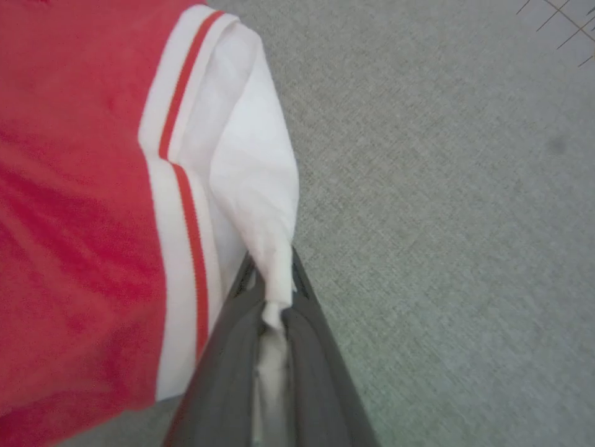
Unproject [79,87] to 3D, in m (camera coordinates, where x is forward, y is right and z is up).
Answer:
(0.103, -0.081, 0.051)

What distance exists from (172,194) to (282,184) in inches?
1.46

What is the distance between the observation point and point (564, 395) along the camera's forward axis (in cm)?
11.6

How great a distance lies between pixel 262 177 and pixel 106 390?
82 millimetres

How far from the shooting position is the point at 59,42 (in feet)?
0.35

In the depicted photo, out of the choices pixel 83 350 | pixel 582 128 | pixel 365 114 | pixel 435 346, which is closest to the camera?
pixel 83 350

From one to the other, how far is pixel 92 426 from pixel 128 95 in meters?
0.11

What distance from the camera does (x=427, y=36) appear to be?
0.16 meters

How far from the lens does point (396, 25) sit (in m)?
0.16

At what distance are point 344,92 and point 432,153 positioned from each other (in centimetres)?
4.5

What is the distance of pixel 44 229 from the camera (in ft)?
0.29

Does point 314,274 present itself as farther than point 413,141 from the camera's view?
No

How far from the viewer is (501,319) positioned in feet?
0.39

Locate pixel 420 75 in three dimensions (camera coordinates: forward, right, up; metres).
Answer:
(0.148, 0.057, 0.069)

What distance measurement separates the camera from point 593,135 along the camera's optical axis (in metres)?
0.17

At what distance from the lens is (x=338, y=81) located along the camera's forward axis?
0.437 feet

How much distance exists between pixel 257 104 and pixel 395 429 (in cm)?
11.8

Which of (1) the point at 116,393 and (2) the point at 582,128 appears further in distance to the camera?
(2) the point at 582,128

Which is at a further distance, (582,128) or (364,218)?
(582,128)

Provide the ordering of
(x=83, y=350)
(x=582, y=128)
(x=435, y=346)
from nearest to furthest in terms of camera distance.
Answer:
(x=83, y=350) → (x=435, y=346) → (x=582, y=128)

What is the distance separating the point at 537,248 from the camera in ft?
0.44

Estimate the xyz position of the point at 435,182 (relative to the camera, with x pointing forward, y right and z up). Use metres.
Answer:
(0.130, 0.055, 0.017)

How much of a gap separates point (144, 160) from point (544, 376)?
160 mm
